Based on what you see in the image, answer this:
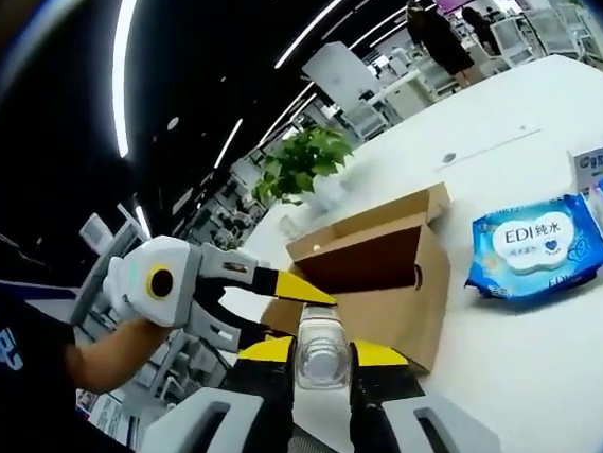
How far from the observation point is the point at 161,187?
4.407 m

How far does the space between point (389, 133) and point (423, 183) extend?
2.107 feet

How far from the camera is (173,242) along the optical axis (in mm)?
167

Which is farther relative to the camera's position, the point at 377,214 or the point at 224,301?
the point at 224,301

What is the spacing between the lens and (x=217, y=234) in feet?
20.602

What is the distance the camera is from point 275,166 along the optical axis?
67.5 cm

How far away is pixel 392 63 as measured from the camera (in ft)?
12.876

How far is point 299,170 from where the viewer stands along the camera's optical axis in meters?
0.708

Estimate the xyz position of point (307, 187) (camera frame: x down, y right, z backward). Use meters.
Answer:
(-0.117, 0.018, -0.662)

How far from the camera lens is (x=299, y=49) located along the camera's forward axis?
3.898m

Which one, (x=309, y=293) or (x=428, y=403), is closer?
(x=428, y=403)

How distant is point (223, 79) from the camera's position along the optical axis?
314.2 centimetres

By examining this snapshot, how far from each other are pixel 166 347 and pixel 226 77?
4.085 meters

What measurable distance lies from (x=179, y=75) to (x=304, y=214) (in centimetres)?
302.2

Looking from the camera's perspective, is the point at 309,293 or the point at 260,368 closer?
the point at 260,368

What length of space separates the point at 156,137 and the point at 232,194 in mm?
3434

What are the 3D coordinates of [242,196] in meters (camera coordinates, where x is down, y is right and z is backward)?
(-0.863, -1.730, -6.333)

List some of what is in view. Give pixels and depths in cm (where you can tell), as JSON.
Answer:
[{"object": "potted plant", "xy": [301, 163], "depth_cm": 71.1}, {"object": "open cardboard shoe box", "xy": [371, 281], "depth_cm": 36.0}, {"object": "small sign card", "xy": [595, 162]}]
